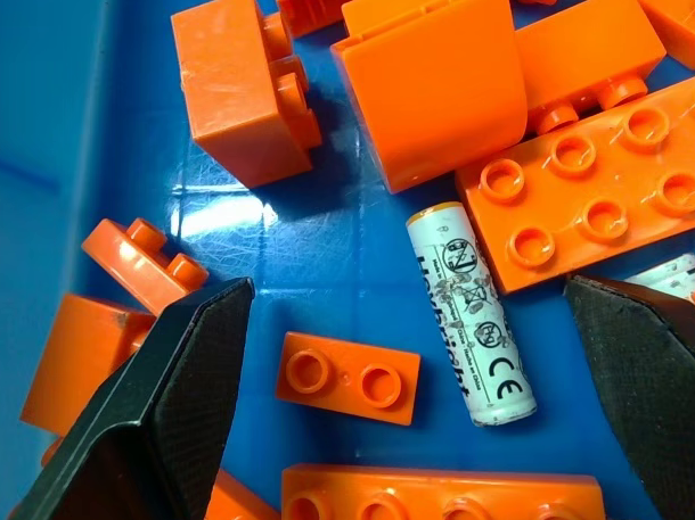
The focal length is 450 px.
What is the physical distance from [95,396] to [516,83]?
0.090m

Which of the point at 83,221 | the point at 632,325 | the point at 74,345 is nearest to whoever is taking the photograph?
the point at 632,325

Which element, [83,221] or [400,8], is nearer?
[400,8]

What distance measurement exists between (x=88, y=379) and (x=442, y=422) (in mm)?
80

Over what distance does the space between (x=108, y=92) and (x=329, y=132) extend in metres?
0.066

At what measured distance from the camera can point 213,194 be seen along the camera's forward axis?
0.401 feet

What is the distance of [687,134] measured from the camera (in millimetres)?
98

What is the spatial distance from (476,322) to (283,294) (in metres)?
0.048

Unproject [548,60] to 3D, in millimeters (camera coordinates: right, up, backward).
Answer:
(45, 45, -101)

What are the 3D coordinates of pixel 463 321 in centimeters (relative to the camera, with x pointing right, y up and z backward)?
(2.5, -1.3, -9.6)

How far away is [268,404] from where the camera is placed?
0.108 m

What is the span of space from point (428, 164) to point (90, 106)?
0.330 feet

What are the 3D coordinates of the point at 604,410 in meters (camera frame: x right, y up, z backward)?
(0.050, -0.029, -0.088)

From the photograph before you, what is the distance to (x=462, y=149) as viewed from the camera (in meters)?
0.094

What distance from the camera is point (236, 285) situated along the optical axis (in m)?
0.092

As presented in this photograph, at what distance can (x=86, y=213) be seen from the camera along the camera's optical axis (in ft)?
0.402

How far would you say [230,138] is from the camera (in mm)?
97

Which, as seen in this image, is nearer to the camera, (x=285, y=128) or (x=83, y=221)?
(x=285, y=128)

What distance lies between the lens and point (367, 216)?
0.115 metres

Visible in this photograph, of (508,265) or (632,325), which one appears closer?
(632,325)

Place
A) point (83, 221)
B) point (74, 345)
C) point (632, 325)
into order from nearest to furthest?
point (632, 325) < point (74, 345) < point (83, 221)

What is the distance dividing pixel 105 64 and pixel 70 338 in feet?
0.268

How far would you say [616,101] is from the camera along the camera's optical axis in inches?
3.97
